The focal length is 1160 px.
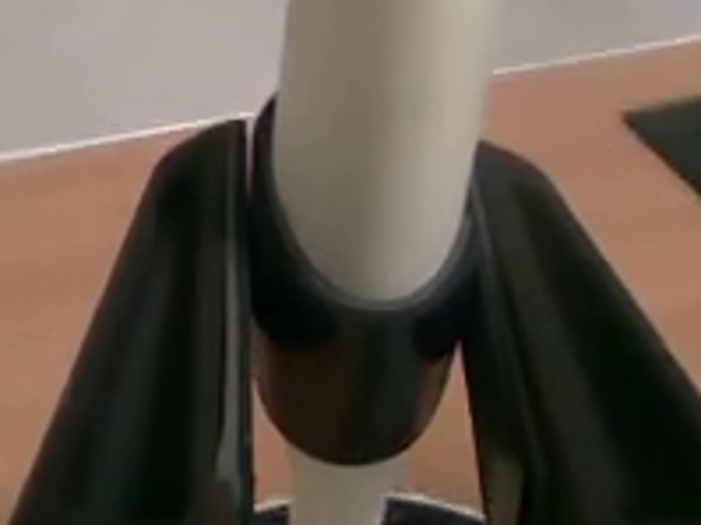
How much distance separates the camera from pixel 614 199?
71.6 centimetres

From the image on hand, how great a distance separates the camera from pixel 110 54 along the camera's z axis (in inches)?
27.74

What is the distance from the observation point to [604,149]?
0.761 metres

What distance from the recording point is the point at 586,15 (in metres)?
0.838

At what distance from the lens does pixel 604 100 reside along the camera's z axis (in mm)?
806

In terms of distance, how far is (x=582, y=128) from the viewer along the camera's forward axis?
2.546ft

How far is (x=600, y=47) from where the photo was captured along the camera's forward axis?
0.862 m

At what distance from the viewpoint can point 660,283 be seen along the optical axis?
25.98 inches
